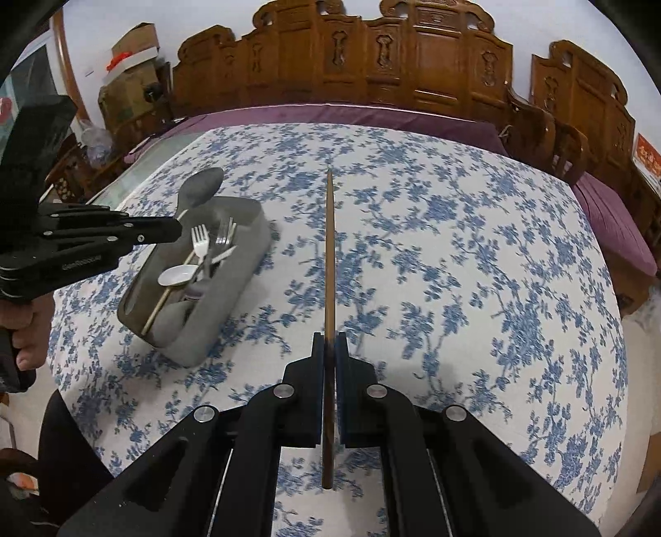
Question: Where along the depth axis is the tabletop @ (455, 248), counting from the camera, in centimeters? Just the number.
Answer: 29.6

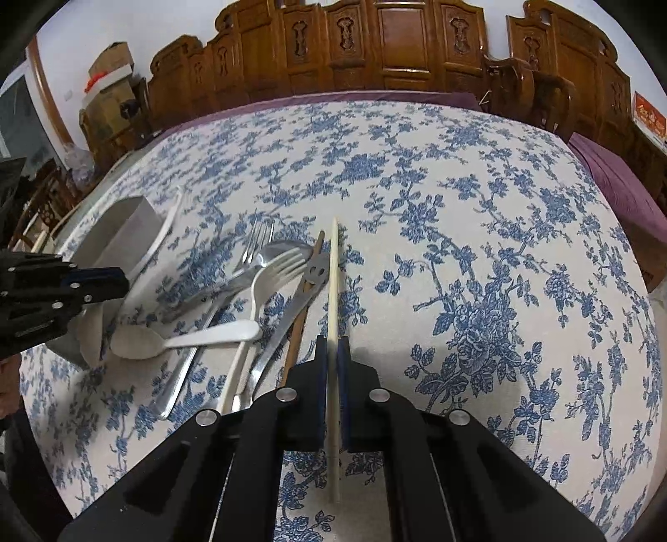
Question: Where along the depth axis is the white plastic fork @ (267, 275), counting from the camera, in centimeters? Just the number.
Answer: 18.9

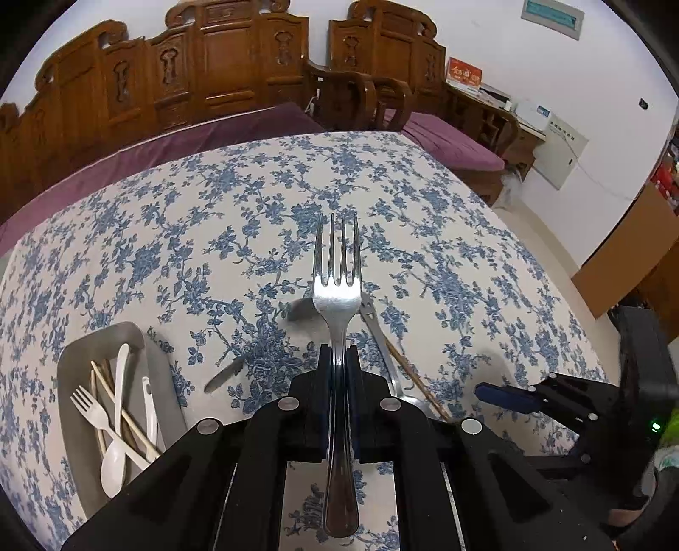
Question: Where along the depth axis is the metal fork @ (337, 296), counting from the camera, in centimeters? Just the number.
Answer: 14.4

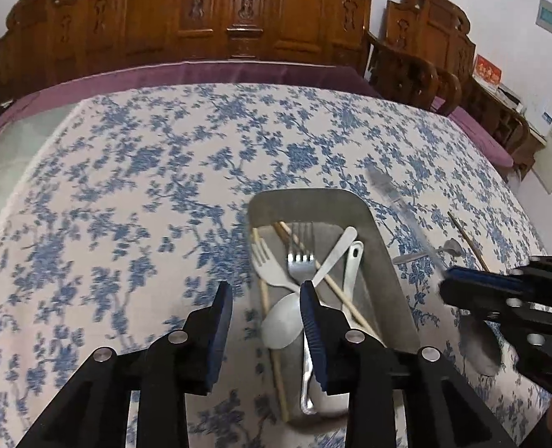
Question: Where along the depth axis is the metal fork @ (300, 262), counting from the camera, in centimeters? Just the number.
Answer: 24.6

